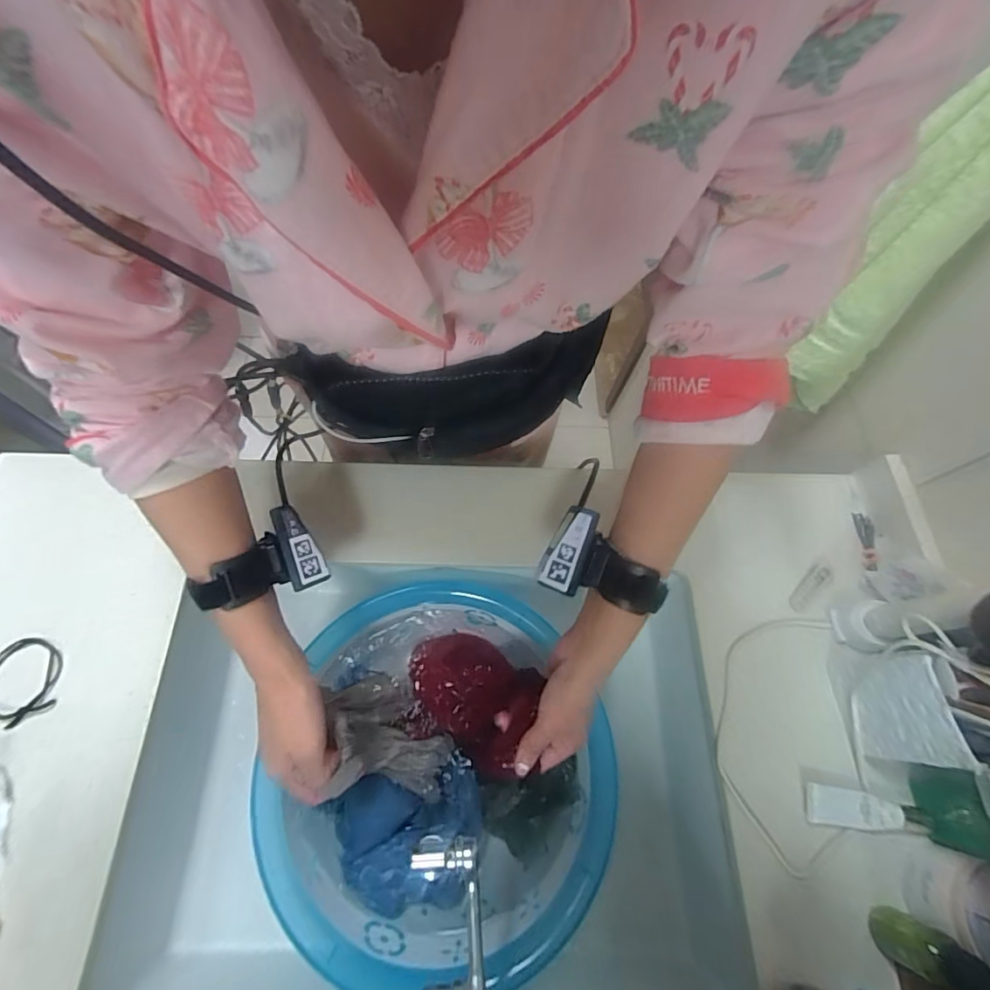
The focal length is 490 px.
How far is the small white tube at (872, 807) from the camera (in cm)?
41.1
